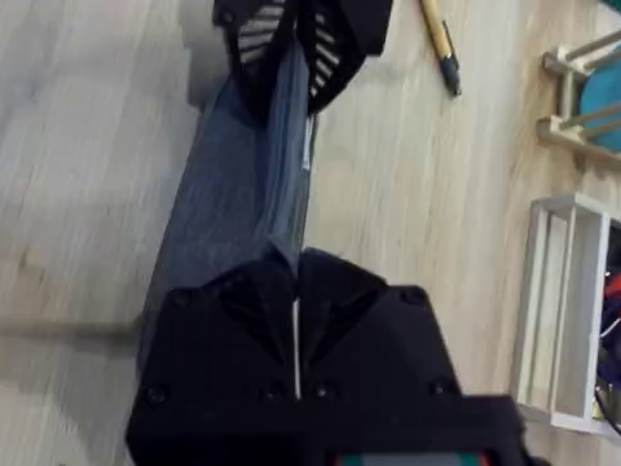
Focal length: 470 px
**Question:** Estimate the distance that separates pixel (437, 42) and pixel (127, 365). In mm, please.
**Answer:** 339 millimeters.

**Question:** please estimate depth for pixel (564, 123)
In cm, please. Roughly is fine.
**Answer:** 43 centimeters.

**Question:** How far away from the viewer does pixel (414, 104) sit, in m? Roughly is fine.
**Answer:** 0.39 meters.

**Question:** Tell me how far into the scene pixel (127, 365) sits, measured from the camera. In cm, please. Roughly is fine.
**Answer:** 28 centimeters.

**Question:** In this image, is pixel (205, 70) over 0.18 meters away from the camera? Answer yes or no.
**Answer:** Yes.

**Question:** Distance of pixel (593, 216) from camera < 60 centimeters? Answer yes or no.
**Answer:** Yes.

